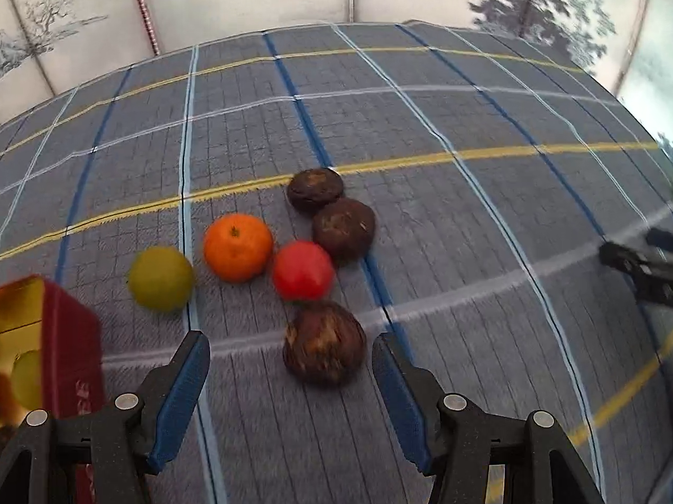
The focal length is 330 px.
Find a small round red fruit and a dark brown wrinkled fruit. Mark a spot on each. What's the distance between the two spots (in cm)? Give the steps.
Small round red fruit: at (303, 270), depth ~ 15.2 cm
Dark brown wrinkled fruit: at (324, 351), depth ~ 13.2 cm
Offset across the image ~ 3.4 cm
Depth offset = 15.2 - 13.2 = 2.0 cm
Total distance = sqrt(offset across the image**2 + depth offset**2) = sqrt(3.4**2 + 2.0**2) = 3.9 cm
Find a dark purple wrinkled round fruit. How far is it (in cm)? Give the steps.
Pixel: (344, 225)
Opposite edges: (325, 207), (368, 251)
Span in pixels = sqrt((368 - 325)**2 + (251 - 207)**2) = 62 px
Physical span ~ 3.3 cm
Distance = focal length * physical span / span in pixels = 330 * 3.3 / 62 = 17.6 cm
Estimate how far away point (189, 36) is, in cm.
63.0
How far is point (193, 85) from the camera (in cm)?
31.8
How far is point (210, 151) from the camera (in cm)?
24.5
